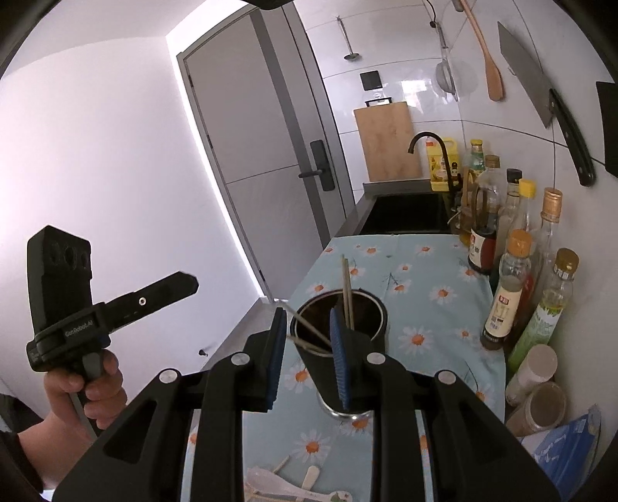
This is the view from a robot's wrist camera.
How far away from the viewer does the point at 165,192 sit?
124.9 centimetres
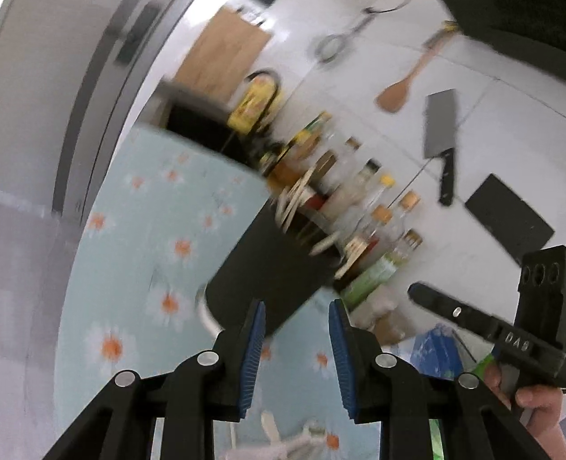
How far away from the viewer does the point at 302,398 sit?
30.5 centimetres
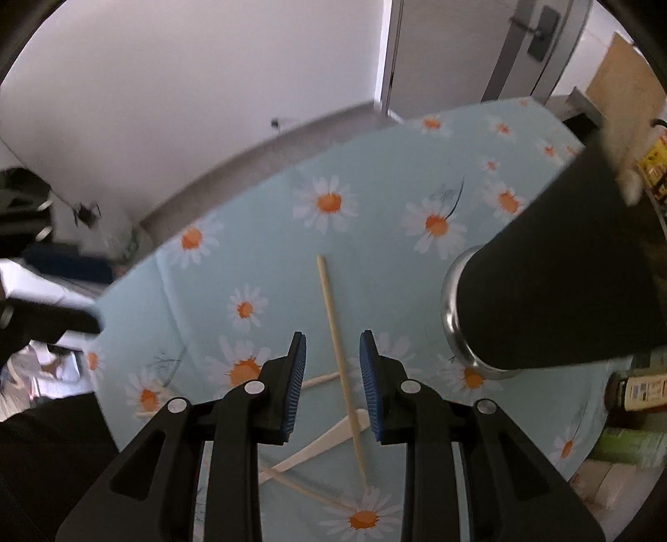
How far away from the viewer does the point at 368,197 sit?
22.4 centimetres
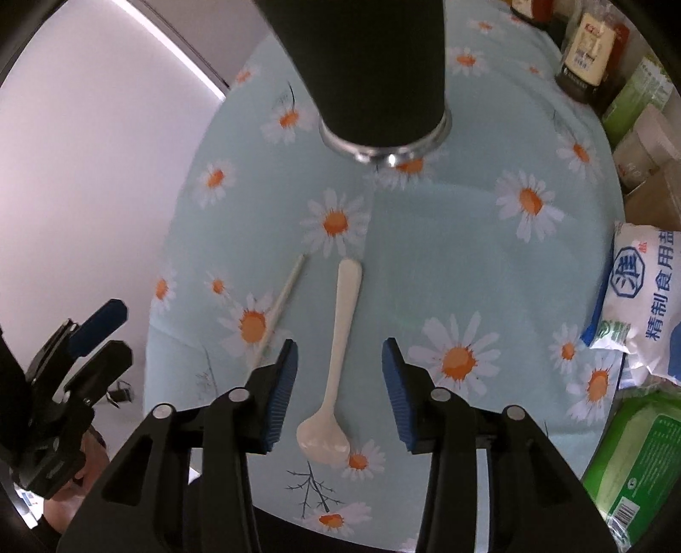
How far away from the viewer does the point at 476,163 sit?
16.9 centimetres
